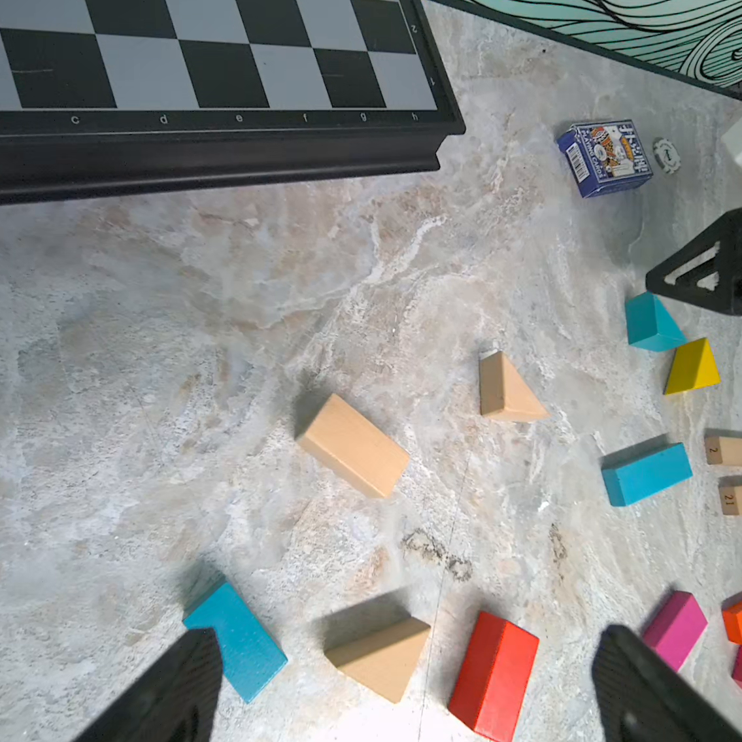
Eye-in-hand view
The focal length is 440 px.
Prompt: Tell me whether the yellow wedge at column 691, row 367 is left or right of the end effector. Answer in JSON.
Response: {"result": "right"}

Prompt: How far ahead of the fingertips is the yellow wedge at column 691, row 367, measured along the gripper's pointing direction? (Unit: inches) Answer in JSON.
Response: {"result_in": 11.9}

